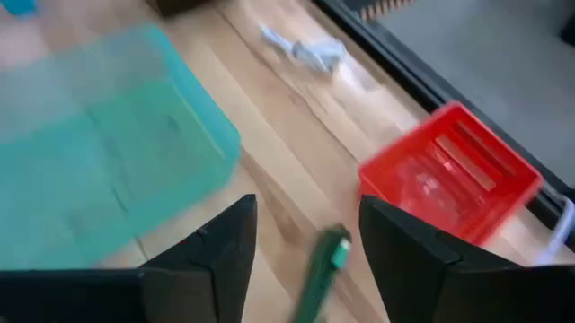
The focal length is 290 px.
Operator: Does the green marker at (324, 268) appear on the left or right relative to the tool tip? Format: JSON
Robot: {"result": "right"}
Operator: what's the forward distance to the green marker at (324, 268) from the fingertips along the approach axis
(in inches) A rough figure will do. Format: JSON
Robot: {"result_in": 5}
